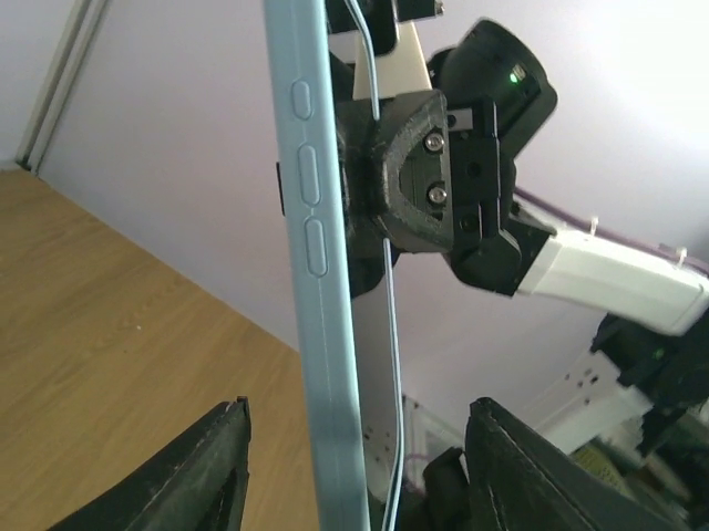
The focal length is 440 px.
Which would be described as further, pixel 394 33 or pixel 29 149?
pixel 29 149

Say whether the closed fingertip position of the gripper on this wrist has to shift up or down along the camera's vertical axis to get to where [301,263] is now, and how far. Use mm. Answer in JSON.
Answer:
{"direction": "up", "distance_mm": 35}

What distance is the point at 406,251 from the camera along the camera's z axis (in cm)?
18.2

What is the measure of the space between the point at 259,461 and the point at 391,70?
1.537 ft

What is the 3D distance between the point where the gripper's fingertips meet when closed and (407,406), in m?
0.750

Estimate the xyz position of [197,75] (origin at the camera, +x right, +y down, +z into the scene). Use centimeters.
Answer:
(-23.3, -29.2, 64.8)

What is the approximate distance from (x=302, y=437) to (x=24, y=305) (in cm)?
36.8

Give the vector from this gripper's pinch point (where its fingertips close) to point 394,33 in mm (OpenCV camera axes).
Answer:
(17, -133, 85)

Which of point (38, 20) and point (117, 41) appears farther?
point (117, 41)

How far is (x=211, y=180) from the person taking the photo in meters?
0.703

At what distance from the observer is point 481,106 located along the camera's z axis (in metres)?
0.193

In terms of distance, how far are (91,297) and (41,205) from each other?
0.632 feet

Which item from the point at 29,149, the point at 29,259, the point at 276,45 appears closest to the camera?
the point at 276,45

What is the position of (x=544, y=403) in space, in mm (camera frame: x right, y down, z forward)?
(206, 143, 465)

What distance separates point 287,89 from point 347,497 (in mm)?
85

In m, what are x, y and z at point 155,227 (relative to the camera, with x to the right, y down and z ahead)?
(-0.336, -0.073, 0.737)

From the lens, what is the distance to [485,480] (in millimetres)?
85

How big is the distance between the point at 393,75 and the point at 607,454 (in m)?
1.470

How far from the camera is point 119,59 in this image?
25.57 inches

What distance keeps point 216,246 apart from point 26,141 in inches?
13.33

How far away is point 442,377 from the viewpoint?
80.5 cm

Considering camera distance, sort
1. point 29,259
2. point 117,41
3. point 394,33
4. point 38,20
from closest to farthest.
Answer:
point 394,33
point 29,259
point 38,20
point 117,41

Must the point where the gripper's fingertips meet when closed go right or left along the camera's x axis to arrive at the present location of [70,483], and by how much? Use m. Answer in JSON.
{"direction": "left", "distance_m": 0.245}

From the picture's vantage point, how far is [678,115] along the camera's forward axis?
614 millimetres

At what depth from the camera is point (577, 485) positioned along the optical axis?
0.191 ft

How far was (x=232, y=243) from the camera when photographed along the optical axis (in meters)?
0.737

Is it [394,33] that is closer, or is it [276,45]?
[276,45]
